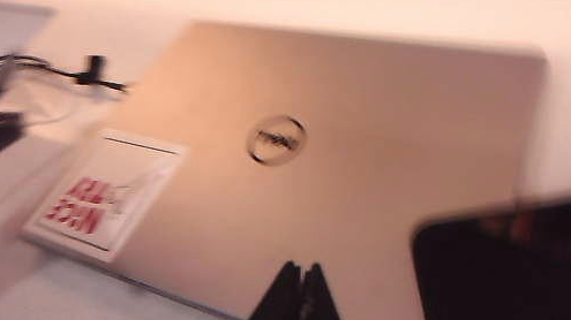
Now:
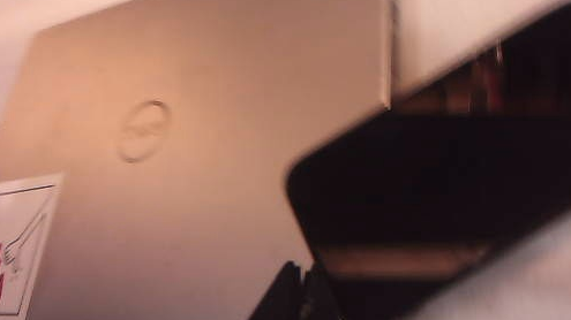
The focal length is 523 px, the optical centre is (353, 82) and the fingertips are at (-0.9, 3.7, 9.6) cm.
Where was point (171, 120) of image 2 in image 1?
[305, 142]
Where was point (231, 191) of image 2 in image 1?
[346, 223]
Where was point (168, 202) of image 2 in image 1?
[285, 208]
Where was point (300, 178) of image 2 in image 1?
[426, 240]
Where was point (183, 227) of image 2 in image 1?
[293, 235]
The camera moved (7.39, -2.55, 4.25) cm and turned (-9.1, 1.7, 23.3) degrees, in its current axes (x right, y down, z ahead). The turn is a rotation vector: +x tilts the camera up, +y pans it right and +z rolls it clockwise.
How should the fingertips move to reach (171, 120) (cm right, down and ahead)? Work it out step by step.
Match in image 1: (305, 142)
Lens distortion: small
Corrected for the turn = (305, 142) rotated by (9.1, -1.7, -23.3) degrees = (301, 78)
Shift in x = 301 - 171 = 130 px
Pixels from centre = 301 - 353 = -52 px
Depth = (focal length * move right - pixels from centre * move ahead) / shift = (523 * 7.39 - (-52) * 4.25) / 130 = (3864.97 - (-221)) / 130 = 4085.97 / 130 = 31.4 cm
Right of the camera = (x - centre x) * depth / focal length = (171 - 353) * 31.4 / 523 = -10.9 cm
Down from the camera = (y - centre y) * depth / focal length = (120 - 82) * 31.4 / 523 = 2.3 cm
Offset = (right, down, depth) - fingertips = (-10.9, 2.3, 31.4) - (-0.9, 3.7, 9.6) = (-10.0, -1.4, 21.8) cm
Between the fingers? no
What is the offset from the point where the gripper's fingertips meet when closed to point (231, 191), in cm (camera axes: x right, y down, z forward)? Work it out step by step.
Match in image 1: (346, 223)
Lens distortion: small
Corrected for the turn = (346, 223) rotated by (9.1, -1.7, -23.3) degrees = (370, 134)
Shift in x = 370 - 231 = 139 px
Pixels from centre = 370 - 353 = 17 px
Depth = (focal length * move right - pixels from centre * move ahead) / shift = (523 * 7.39 - 17 * 4.25) / 139 = (3864.97 - 72.25) / 139 = 3792.72 / 139 = 27.3 cm
Right of the camera = (x - centre x) * depth / focal length = (231 - 353) * 27.3 / 523 = -6.4 cm
Down from the camera = (y - centre y) * depth / focal length = (191 - 82) * 27.3 / 523 = 5.7 cm
Offset = (right, down, depth) - fingertips = (-6.4, 5.7, 27.3) - (-0.9, 3.7, 9.6) = (-5.5, 2.0, 17.7) cm
Between the fingers? no
